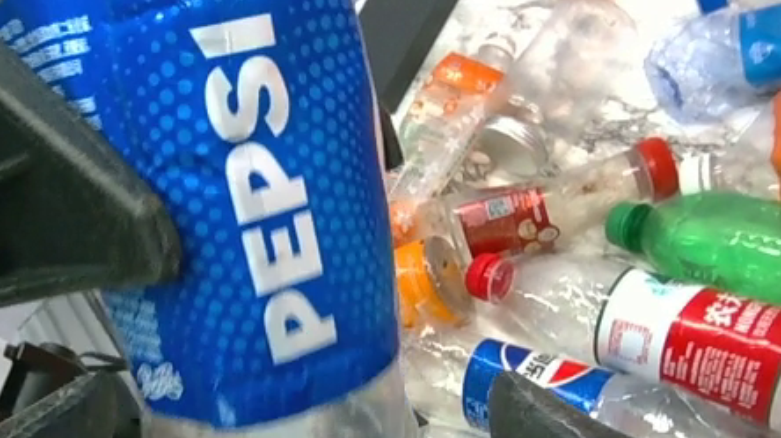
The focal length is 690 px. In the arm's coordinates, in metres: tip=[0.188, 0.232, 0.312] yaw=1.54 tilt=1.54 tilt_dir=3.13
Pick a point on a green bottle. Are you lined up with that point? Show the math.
Green bottle: at (771, 252)
Where the gripper would land if lowered vertically: (298, 387)
Offset right in the image ~ 0.137 m
Offset up in the image ~ 0.157 m
Image right, in the arm's axes = (cos(yaw), sin(yaw)) = (cos(1.54), sin(1.54)) = (0.031, 1.000)
Image up, in the arm's axes = (-sin(yaw), cos(yaw)) = (-1.000, 0.031)
Move = offset right * image right + offset up * image up = 0.137 * (0.031, 1.000) + 0.157 * (-1.000, 0.031) = (-0.153, 0.142) m
New position = tip + move = (0.188, 0.232) + (-0.153, 0.142) = (0.035, 0.374) m
Distance to move = sqrt((-0.153)**2 + 0.142**2) = 0.209 m
Lined up (within 0.02 m)? 0.209 >= 0.02, so no
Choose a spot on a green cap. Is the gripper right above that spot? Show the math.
Green cap: at (627, 220)
Where the gripper would land if lowered vertically: (298, 387)
Offset right in the image ~ 0.078 m
Offset up in the image ~ 0.229 m
Image right, in the arm's axes = (cos(yaw), sin(yaw)) = (cos(1.54), sin(1.54)) = (0.031, 1.000)
Image up, in the arm's axes = (-sin(yaw), cos(yaw)) = (-1.000, 0.031)
Move = offset right * image right + offset up * image up = 0.078 * (0.031, 1.000) + 0.229 * (-1.000, 0.031) = (-0.227, 0.085) m
New position = tip + move = (0.188, 0.232) + (-0.227, 0.085) = (-0.039, 0.317) m
Distance to move = sqrt((-0.227)**2 + 0.085**2) = 0.242 m
Lined up (within 0.02 m)? 0.242 >= 0.02, so no
